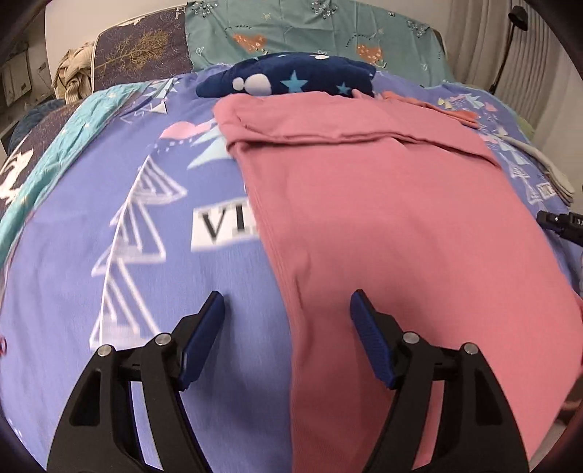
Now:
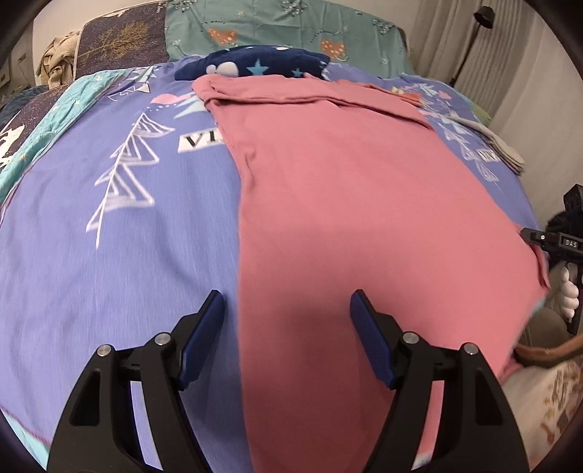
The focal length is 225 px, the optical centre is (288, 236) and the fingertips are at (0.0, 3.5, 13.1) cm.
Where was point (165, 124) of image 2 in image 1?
[175, 180]
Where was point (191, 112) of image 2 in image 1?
[209, 160]
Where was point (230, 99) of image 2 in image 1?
[262, 141]
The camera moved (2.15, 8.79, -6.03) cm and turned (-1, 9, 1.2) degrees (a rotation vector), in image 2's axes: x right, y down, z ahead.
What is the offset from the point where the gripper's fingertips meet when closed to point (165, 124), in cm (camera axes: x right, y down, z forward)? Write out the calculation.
Match in image 1: (175, 180)
Lens distortion: too large to triangulate
Depth: about 22.5 cm
Right of the camera: about -15.4 cm
Down from the camera: about -14.0 cm
Offset = (right, down, depth) - fingertips = (-15.4, -14.0, 22.5) - (0.0, 3.5, 13.1) = (-15.4, -17.5, 9.4) cm
Between the fingers? no
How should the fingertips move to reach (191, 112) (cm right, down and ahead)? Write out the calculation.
Match in image 1: (209, 160)
Lens distortion: too large to triangulate
Depth: about 24.4 cm
Right of the camera: about -12.9 cm
Down from the camera: about -16.5 cm
Offset = (right, down, depth) - fingertips = (-12.9, -16.5, 24.4) - (0.0, 3.5, 13.1) = (-12.9, -20.0, 11.3) cm
Between the fingers? no
